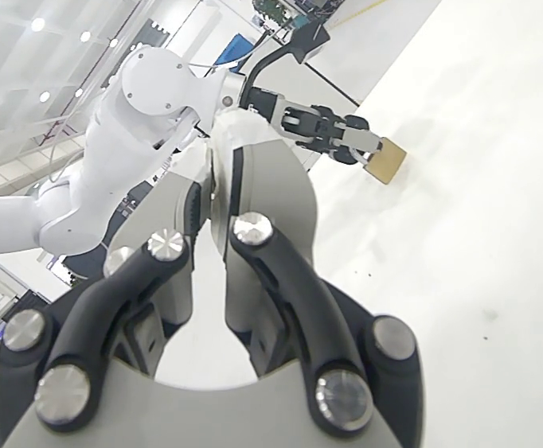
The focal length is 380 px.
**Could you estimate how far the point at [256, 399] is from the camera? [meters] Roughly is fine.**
Roughly 0.07 meters.

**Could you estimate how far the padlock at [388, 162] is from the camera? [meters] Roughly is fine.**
Roughly 0.45 meters.

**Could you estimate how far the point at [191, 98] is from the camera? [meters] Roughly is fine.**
Roughly 0.43 meters.

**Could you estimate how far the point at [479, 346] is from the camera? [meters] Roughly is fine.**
Roughly 0.26 meters.

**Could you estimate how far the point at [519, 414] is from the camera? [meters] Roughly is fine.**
Roughly 0.22 meters.

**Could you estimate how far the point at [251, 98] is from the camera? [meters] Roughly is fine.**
Roughly 0.44 meters.

